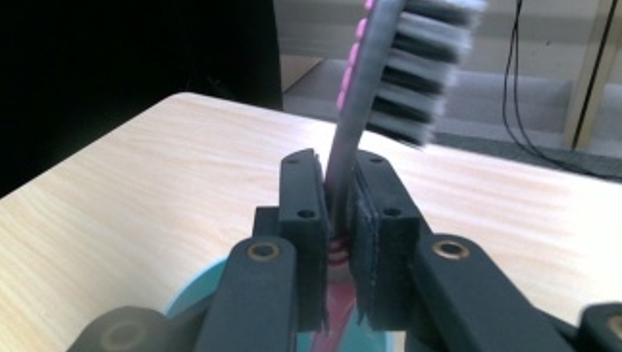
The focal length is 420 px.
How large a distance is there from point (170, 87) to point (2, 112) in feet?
1.686

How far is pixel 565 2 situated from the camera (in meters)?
1.126

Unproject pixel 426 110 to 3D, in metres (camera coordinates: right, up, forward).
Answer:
(0.023, 0.013, 0.085)

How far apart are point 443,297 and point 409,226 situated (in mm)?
17

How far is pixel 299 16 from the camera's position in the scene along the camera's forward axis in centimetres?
158.6

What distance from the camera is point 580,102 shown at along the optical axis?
127.3 cm

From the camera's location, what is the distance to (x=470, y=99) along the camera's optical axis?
1.646 metres

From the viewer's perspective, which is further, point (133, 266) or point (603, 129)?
point (603, 129)

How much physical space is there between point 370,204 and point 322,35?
1.597 metres

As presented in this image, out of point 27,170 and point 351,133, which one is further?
point 27,170

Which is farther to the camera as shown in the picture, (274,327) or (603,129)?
(603,129)

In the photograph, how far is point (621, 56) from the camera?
114.8cm

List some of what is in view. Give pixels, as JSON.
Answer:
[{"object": "toothbrush", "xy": [388, 64]}]

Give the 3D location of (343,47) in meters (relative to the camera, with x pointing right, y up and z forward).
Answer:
(0.122, 0.488, 1.568)

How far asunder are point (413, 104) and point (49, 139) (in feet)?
3.563

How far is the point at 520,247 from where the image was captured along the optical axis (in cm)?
29.0

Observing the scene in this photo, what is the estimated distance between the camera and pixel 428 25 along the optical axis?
0.263ft

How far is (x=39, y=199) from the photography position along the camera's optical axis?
0.410m
